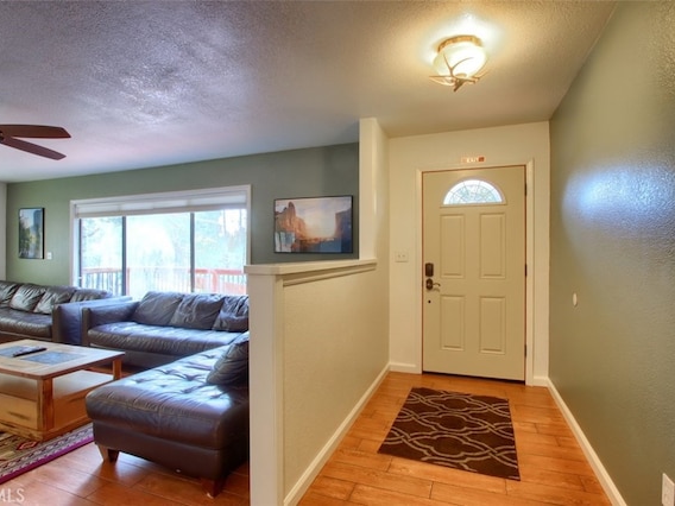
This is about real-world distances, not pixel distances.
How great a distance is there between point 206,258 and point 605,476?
14.4ft

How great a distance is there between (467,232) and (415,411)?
175 centimetres

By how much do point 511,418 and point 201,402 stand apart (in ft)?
7.30

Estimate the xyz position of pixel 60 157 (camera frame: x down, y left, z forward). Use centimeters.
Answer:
(-84, 243, 305)

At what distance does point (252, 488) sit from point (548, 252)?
119 inches

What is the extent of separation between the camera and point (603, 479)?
1864 mm

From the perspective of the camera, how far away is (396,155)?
3.66m

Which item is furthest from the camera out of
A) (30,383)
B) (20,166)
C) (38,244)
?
(38,244)

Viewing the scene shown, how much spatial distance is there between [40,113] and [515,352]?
15.3 feet

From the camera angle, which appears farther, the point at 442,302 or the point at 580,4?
the point at 442,302

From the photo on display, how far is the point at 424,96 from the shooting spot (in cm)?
266

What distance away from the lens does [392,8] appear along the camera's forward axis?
169 centimetres

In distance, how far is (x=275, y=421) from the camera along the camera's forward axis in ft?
5.10

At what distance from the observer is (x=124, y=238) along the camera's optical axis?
513cm

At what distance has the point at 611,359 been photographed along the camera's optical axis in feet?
5.88

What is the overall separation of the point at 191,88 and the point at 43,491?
255 cm

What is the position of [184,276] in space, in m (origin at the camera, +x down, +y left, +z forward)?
(0.32, 2.09, 4.79)

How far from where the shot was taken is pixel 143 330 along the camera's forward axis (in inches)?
148

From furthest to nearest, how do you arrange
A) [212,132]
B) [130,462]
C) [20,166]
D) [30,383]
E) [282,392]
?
[20,166]
[212,132]
[30,383]
[130,462]
[282,392]

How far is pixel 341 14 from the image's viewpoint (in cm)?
173

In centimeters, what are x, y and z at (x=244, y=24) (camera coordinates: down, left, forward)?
(-116, 47, 177)

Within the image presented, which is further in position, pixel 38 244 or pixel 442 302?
pixel 38 244

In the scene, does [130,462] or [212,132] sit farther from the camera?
[212,132]
